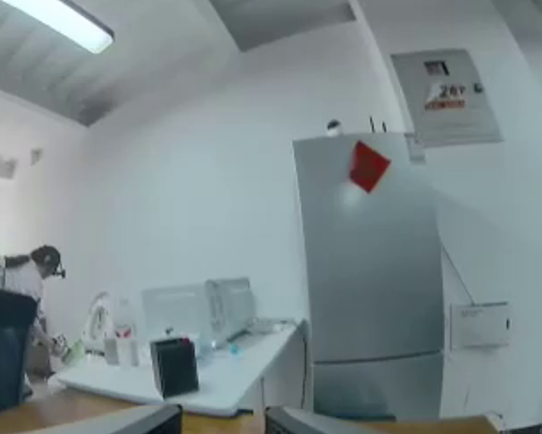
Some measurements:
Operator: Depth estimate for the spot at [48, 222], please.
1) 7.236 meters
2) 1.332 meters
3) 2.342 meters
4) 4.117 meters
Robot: 3
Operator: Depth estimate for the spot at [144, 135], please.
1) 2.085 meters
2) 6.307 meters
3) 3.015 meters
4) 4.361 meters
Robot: 1
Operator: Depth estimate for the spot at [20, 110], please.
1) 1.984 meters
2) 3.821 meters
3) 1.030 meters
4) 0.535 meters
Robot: 1
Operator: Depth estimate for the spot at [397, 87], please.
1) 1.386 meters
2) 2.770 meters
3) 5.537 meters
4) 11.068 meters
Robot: 1
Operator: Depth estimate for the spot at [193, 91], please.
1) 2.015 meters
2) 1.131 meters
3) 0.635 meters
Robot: 1
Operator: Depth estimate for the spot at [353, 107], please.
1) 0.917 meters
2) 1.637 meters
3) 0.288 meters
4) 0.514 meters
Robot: 2
